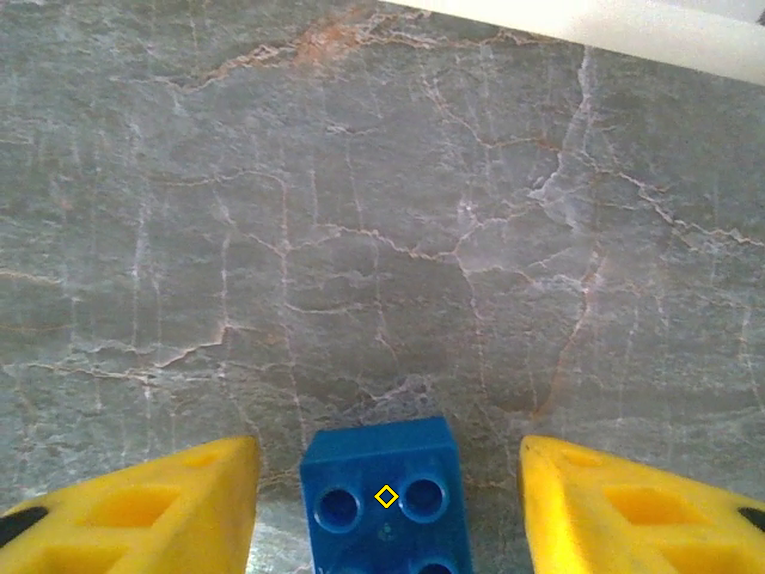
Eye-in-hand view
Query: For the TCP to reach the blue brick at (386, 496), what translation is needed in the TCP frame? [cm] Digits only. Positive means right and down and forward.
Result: (+0.0, +0.3, -0.6)
